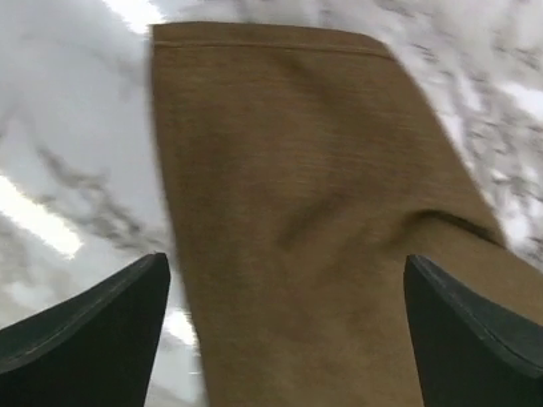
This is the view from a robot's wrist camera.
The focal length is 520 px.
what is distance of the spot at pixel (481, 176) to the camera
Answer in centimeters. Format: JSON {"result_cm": 27.6}
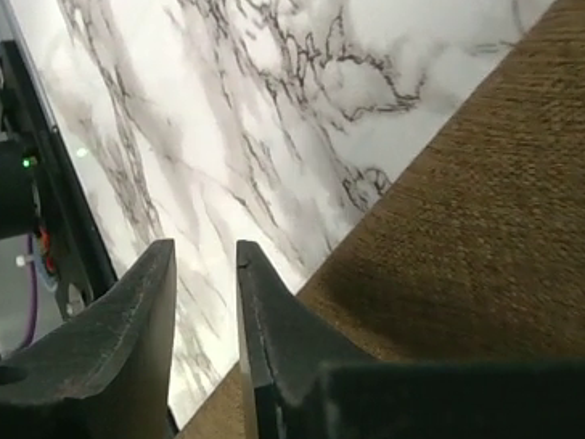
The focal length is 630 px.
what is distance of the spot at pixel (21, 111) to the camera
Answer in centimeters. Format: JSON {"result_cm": 39.6}
